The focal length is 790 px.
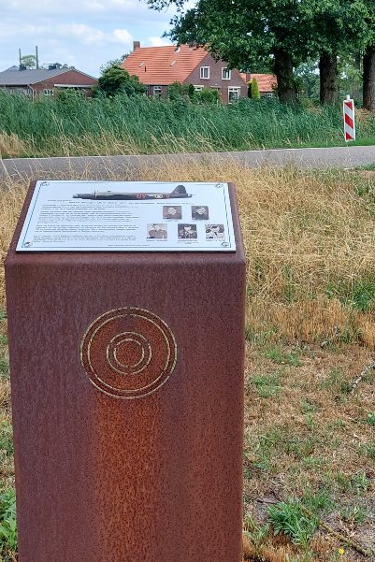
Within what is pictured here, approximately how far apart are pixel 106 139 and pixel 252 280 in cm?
599

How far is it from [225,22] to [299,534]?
66.0ft

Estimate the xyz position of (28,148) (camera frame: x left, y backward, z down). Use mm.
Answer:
(2648, -13664, -2200)

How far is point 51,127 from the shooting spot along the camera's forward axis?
1446 centimetres

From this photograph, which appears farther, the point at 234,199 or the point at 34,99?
the point at 34,99

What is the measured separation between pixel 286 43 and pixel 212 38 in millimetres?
2145

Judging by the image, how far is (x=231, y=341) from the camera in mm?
2419

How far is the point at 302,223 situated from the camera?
753 centimetres

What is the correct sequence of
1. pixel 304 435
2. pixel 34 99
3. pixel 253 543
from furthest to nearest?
1. pixel 34 99
2. pixel 304 435
3. pixel 253 543

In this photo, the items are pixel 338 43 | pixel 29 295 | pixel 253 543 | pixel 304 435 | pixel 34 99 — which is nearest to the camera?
pixel 29 295

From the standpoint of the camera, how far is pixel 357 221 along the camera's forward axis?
24.9ft

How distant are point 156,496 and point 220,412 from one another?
1.13 feet

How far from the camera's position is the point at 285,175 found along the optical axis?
8983 millimetres

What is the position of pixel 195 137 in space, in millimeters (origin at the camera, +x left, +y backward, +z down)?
(-157, -14261, -2505)

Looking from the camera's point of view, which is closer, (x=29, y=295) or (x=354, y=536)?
(x=29, y=295)

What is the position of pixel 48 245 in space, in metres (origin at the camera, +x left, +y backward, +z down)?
(0.42, -2.43, -0.10)

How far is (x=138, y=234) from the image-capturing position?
2474mm

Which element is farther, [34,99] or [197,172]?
[34,99]

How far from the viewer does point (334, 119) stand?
2140cm

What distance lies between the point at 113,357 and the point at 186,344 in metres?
0.23

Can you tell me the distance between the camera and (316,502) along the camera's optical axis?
11.9 feet

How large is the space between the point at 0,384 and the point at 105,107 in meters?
11.8

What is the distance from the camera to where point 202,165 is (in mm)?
9511
